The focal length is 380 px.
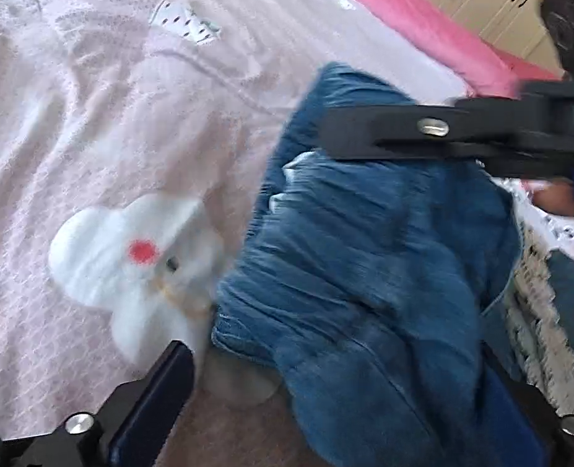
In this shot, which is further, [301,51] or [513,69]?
[513,69]

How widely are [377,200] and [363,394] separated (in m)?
0.057

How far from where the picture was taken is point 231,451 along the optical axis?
11.3cm

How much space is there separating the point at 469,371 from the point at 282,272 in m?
0.062

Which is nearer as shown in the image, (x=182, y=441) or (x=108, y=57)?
(x=182, y=441)

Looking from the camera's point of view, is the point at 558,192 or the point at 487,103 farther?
the point at 558,192

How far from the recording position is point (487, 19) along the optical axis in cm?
225.7

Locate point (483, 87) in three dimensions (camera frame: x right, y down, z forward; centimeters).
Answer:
(42.9, -33.1, 72.4)

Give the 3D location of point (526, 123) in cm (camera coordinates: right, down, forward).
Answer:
(5.8, -2.8, 7.8)

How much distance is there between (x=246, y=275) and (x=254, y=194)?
80 millimetres

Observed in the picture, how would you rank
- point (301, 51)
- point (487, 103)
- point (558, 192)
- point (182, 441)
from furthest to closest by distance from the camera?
point (301, 51), point (558, 192), point (182, 441), point (487, 103)

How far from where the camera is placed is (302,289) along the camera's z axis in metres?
0.110

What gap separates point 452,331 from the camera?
0.099 m

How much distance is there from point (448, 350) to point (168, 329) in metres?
0.089

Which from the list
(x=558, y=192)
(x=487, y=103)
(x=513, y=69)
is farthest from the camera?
(x=513, y=69)

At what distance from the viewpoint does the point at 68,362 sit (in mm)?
102

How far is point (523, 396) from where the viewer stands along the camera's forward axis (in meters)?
0.075

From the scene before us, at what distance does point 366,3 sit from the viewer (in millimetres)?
651

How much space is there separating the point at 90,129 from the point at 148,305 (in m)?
0.090

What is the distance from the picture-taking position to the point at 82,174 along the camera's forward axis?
0.139 m

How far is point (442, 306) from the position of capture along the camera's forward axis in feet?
0.337

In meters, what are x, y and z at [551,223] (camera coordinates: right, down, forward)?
(0.388, -0.018, 0.466)

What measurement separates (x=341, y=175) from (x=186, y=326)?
0.238 feet
